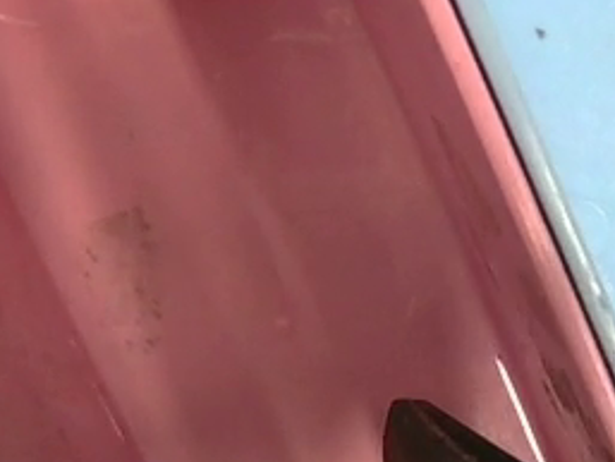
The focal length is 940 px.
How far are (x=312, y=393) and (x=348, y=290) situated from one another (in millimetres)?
20

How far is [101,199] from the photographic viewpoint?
163mm

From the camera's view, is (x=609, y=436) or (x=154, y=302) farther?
(x=154, y=302)

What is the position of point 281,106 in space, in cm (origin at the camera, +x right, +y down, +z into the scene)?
(-0.5, -2.1, 16.1)

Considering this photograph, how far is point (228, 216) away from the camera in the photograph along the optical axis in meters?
0.163

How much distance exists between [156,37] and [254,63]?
1.7cm

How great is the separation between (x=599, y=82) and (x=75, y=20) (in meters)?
0.088

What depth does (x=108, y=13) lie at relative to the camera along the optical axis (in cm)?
15.9

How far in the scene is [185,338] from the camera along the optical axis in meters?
0.166

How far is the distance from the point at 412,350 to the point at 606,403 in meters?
0.070

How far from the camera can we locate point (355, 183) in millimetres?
162

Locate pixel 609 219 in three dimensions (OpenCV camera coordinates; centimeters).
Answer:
(5.1, -0.2, 16.6)

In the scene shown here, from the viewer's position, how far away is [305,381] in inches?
6.56

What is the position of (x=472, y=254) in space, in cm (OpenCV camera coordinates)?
(2.7, 0.4, 15.9)

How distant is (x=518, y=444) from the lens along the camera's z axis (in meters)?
0.167

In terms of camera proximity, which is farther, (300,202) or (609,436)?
(300,202)

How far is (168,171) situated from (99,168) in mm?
12

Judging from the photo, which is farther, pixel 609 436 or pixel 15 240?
pixel 15 240

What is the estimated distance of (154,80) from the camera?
16.0 centimetres

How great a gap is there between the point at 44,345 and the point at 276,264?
1.66 inches

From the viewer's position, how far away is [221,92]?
16.0cm
